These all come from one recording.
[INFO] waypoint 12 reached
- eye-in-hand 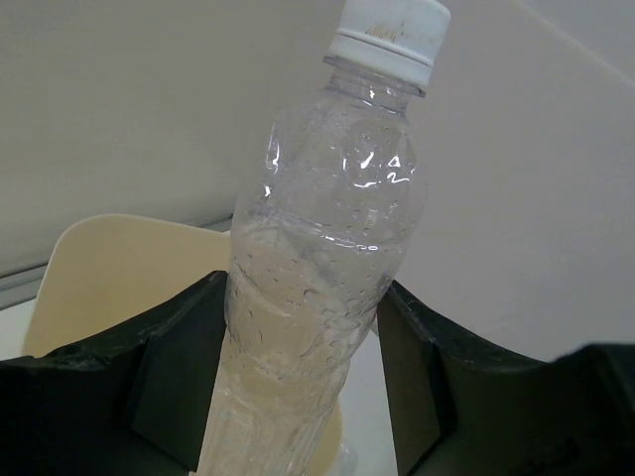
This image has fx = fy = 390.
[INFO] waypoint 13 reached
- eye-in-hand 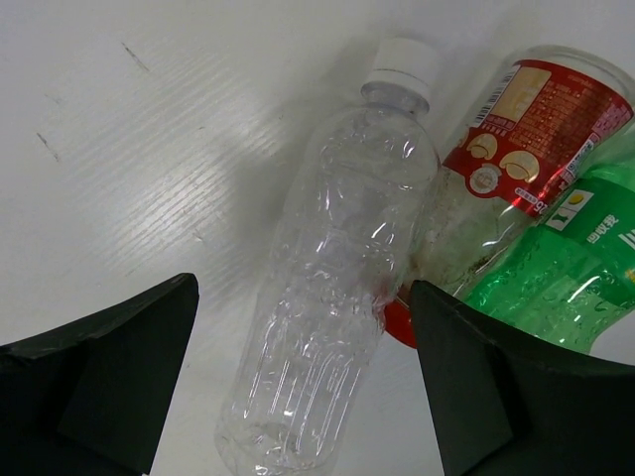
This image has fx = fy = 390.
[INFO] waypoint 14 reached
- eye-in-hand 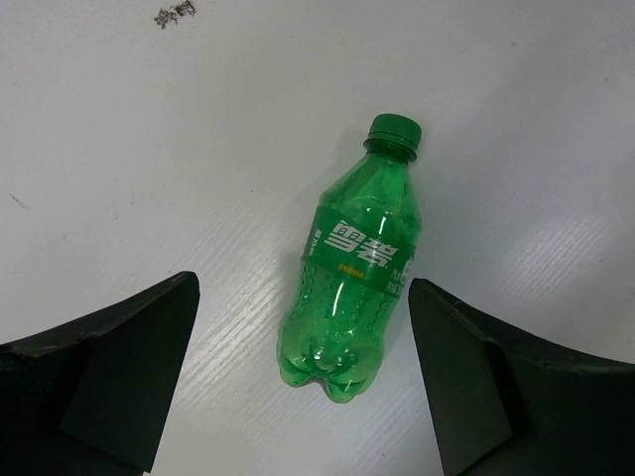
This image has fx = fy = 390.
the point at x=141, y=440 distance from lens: 10.6 centimetres
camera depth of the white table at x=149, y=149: 26.6 centimetres
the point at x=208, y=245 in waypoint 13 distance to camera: 21.2 centimetres
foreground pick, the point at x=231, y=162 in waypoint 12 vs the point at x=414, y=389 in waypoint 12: the point at x=414, y=389 in waypoint 12
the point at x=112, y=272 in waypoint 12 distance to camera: 32.9 centimetres
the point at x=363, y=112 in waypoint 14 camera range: 25.5 centimetres
